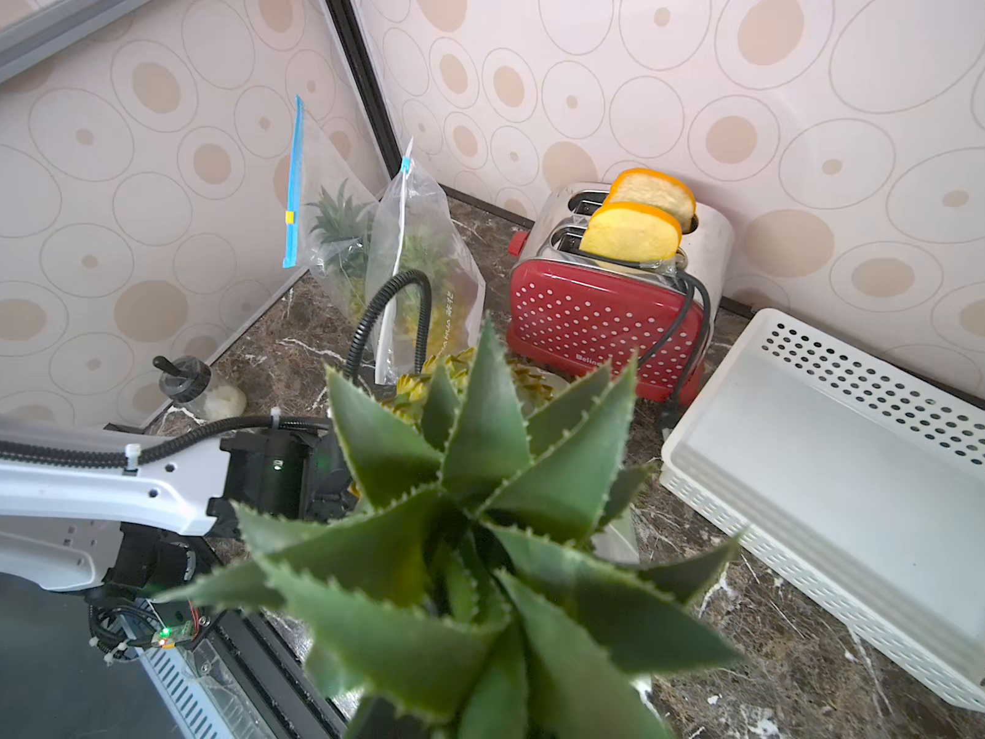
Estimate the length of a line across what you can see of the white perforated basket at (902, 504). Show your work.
Actual span ≈ 26.2 cm
Edges: (846, 623), (956, 397)
Span in the image = sqrt((956 - 846)^2 + (623 - 397)^2) = 251 px
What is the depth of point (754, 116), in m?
0.483
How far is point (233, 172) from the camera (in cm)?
71.1
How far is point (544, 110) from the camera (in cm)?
64.9
